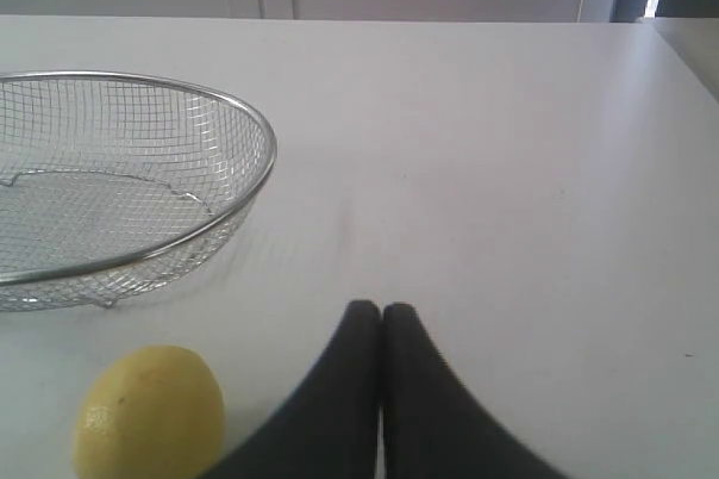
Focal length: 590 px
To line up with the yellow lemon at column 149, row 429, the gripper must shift left.
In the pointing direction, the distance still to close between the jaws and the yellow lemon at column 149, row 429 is 8.0 centimeters.
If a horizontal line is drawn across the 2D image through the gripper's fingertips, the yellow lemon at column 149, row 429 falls below it.
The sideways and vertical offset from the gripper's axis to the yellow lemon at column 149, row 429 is 8.9 centimeters to the left and 9.1 centimeters down.
